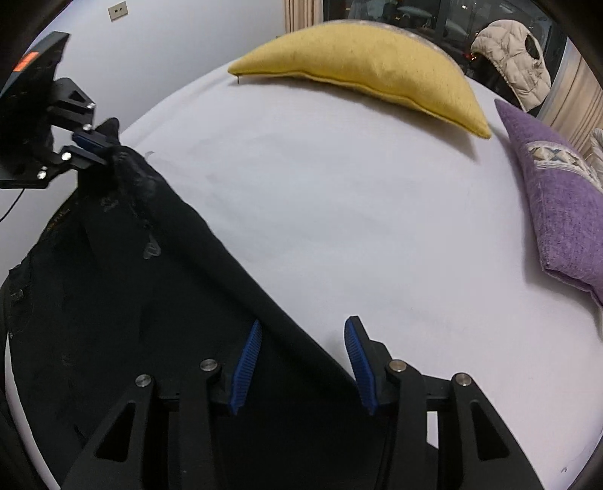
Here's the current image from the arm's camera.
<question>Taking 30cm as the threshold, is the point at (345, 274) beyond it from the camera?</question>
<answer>Nope.</answer>
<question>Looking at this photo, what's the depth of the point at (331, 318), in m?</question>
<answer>That's 0.138m.</answer>
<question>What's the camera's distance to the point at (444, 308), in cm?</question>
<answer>I'd estimate 14.0cm.</answer>
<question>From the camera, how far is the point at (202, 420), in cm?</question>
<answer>Close to 5.1cm.</answer>
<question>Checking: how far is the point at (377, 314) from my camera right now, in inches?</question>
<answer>I'd say 5.5in.</answer>
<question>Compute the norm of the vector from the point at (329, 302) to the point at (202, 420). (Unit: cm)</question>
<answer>10.4cm</answer>
